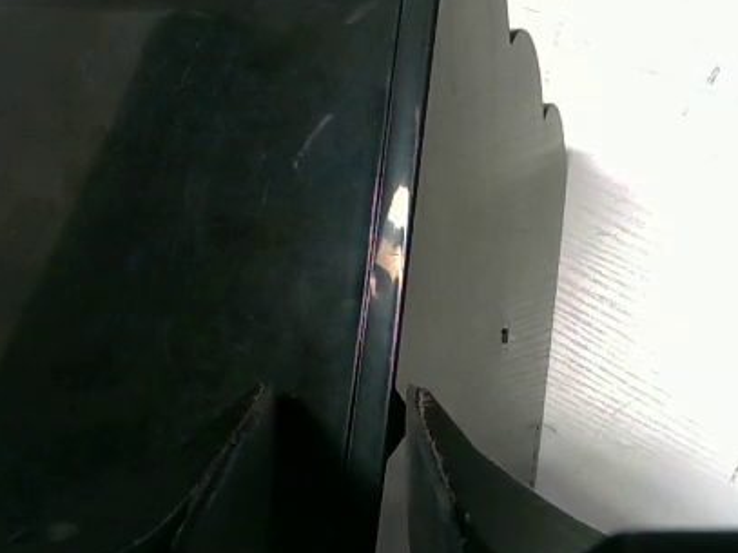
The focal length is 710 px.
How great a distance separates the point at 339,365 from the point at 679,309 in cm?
20.0

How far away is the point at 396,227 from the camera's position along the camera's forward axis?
0.15 meters

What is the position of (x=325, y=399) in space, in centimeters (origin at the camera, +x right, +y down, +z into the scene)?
(-0.9, 2.5, 14.5)

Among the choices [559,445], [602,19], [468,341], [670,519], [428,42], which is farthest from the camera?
[602,19]

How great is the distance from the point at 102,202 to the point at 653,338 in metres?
0.22

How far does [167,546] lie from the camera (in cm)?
7.0

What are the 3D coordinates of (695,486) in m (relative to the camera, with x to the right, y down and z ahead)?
(0.131, 0.084, 0.278)

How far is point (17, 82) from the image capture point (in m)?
0.20

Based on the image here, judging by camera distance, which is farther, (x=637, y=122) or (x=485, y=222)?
(x=637, y=122)

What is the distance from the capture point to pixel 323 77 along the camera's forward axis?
0.16m

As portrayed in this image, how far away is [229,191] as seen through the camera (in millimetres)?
163

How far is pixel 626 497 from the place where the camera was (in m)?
0.29

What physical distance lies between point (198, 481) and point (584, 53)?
11.62 inches

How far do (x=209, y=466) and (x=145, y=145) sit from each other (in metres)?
0.10

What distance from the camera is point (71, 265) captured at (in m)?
0.18

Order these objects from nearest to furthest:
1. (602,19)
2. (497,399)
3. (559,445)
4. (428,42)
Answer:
(428,42) → (497,399) → (559,445) → (602,19)

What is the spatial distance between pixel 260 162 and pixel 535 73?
0.402 ft

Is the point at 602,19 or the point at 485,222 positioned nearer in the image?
the point at 485,222

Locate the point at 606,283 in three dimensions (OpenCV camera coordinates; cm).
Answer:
(10.2, 0.3, 30.6)

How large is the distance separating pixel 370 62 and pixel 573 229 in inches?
7.32

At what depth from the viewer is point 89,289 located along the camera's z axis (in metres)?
0.17

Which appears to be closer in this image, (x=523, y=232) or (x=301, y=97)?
(x=301, y=97)

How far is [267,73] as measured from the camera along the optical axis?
0.17 metres
